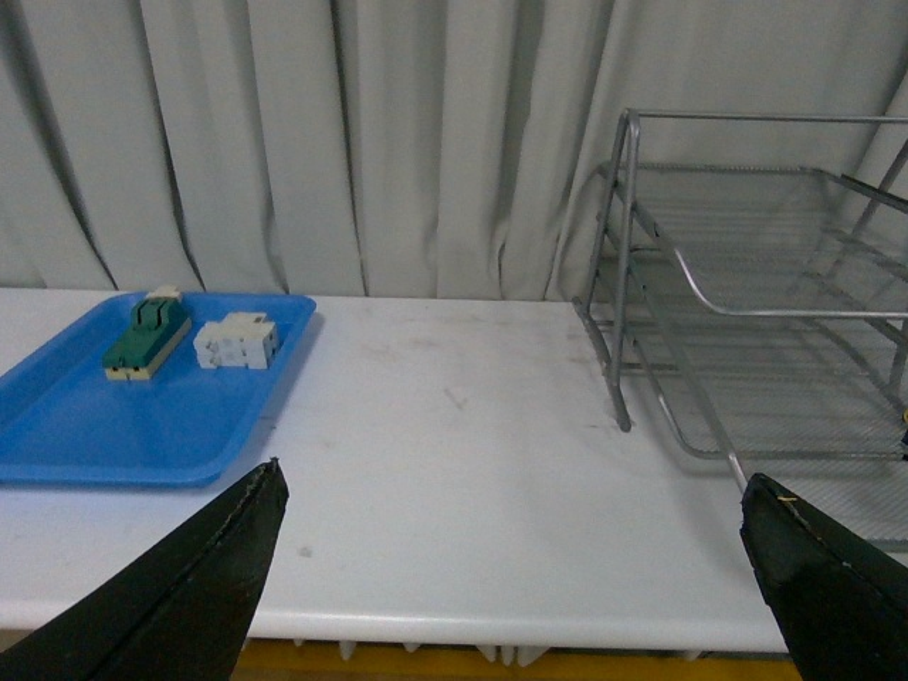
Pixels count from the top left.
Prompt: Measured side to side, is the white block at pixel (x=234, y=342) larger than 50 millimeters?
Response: Yes.

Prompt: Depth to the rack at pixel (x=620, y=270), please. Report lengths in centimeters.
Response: 54.5 centimeters.

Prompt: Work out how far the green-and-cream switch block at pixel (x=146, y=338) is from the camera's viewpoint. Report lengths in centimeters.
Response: I'd estimate 61.9 centimeters.

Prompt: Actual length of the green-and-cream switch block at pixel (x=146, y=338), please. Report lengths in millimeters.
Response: It comes to about 120 millimeters.

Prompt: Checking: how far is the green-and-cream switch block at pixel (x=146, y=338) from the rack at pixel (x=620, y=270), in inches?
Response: Approximately 20.0 inches.

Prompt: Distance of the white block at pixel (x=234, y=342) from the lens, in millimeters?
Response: 609 millimeters from the camera.

